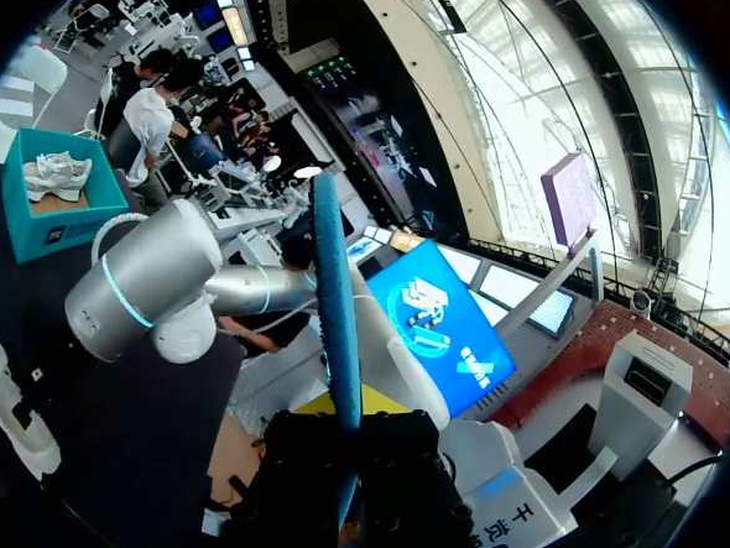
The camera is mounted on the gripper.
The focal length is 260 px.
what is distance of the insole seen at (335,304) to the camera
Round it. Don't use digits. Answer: seven centimetres
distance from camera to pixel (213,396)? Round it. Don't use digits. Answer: sixty-two centimetres
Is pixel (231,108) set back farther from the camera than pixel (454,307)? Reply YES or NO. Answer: YES
